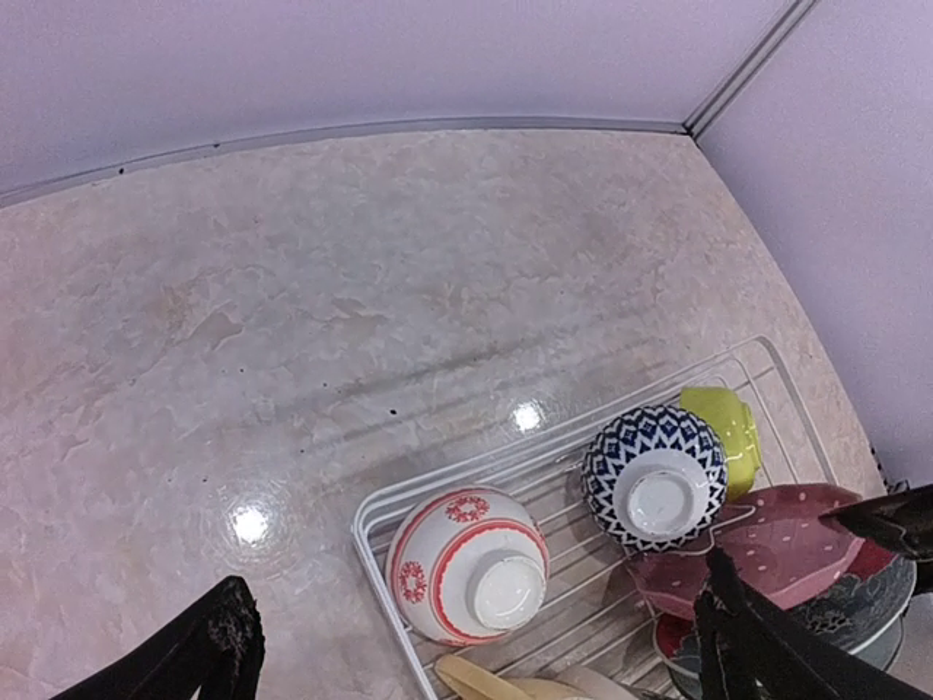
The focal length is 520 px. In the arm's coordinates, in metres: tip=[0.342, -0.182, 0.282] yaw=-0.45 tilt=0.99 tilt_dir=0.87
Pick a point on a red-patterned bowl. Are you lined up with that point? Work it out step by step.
Red-patterned bowl: pixel (468, 553)
Where the gripper would land if lowered vertically: (335, 600)
Error right in the picture: about 0.067 m
Error up in the picture: about 0.030 m
Picture right, in the arm's axes = (cos(yaw), sin(yaw)) = (cos(-0.45), sin(-0.45)) = (0.900, -0.435)
Picture up, in the arm's axes = (-sin(yaw), cos(yaw)) = (0.435, 0.900)
Move = error right * picture right + error up * picture up = 0.067 * (0.900, -0.435) + 0.030 * (0.435, 0.900) = (0.073, -0.002) m
Goal = tip + move = (0.342, -0.182) + (0.073, -0.002) = (0.415, -0.184) m
Length of the move = sqrt(0.073^2 + (-0.002)^2) = 0.073 m
Lined up (within 0.02 m)? 0.073 >= 0.02, so no
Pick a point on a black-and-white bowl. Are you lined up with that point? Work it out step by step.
Black-and-white bowl: pixel (656, 473)
Where the gripper would land if lowered vertically: (335, 600)
Error right in the picture: about 0.192 m
Error up in the picture: about 0.077 m
Picture right, in the arm's axes = (cos(yaw), sin(yaw)) = (cos(-0.45), sin(-0.45)) = (0.900, -0.435)
Picture up, in the arm's axes = (-sin(yaw), cos(yaw)) = (0.435, 0.900)
Move = error right * picture right + error up * picture up = 0.192 * (0.900, -0.435) + 0.077 * (0.435, 0.900) = (0.206, -0.014) m
Goal = tip + move = (0.342, -0.182) + (0.206, -0.014) = (0.548, -0.196) m
Length of the move = sqrt(0.206^2 + (-0.014)^2) = 0.206 m
Lined up (within 0.02 m)? 0.206 >= 0.02, so no
